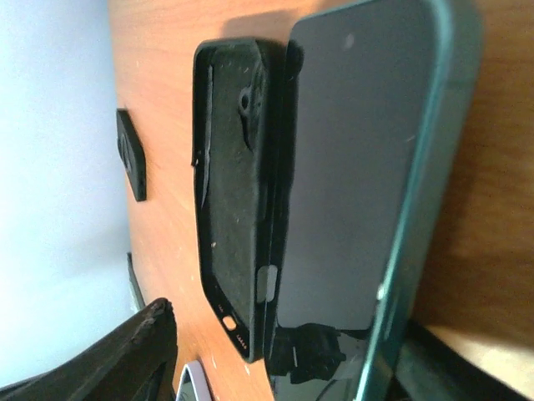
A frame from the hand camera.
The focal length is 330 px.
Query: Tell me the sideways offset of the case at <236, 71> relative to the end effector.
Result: Left by 16 mm.
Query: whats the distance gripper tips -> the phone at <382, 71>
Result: 69 mm.
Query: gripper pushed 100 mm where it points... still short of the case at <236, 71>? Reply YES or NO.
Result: NO.
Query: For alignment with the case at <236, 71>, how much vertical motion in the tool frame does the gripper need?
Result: Up by 56 mm.
